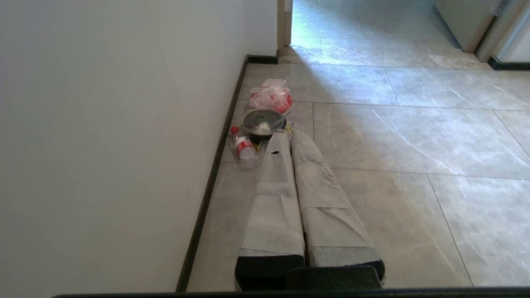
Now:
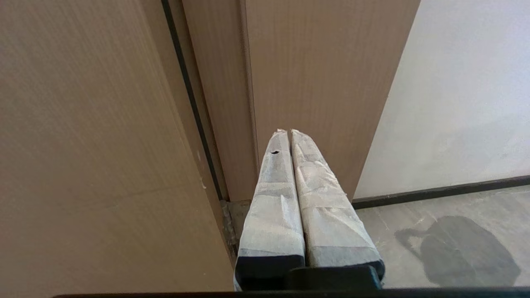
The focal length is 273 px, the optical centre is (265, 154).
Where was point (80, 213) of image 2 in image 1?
out of view
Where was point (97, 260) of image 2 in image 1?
out of view
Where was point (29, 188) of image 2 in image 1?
out of view
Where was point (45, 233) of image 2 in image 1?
out of view
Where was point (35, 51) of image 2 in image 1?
out of view
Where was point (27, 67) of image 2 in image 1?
out of view
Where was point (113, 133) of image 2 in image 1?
out of view
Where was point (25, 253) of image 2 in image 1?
out of view
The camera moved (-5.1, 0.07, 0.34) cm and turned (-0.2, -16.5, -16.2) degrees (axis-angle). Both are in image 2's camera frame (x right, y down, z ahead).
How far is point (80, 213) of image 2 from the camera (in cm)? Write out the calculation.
In image 1: out of view, so can't triangulate
Depth ≈ 38.4 cm
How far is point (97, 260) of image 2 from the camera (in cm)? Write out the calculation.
In image 1: out of view, so can't triangulate
Depth ≈ 48.5 cm
